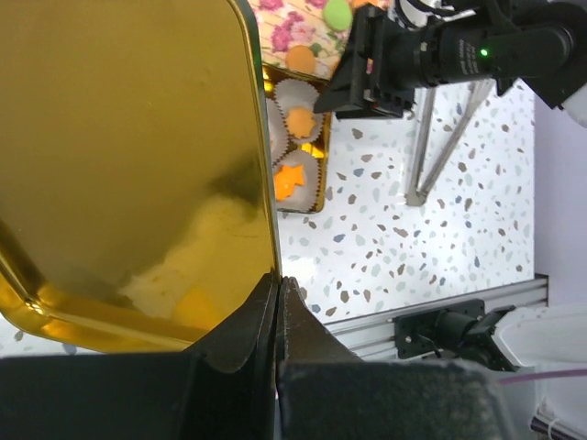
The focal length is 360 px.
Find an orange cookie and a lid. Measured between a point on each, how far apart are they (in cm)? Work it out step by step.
Orange cookie: pixel (300, 60), depth ~ 47.8 cm
Lid: pixel (138, 222), depth ~ 16.4 cm
Difference across the image ~ 23.1 cm
Depth difference = 47.8 - 16.4 = 31.4 cm
Straight-line distance = sqrt(difference across the image**2 + depth difference**2) = sqrt(23.1**2 + 31.4**2) = 39.0 cm
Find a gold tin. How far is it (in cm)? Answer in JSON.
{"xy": [273, 73], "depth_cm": 46.0}
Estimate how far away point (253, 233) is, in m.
0.140
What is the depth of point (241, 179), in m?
0.131
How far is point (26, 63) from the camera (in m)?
0.146
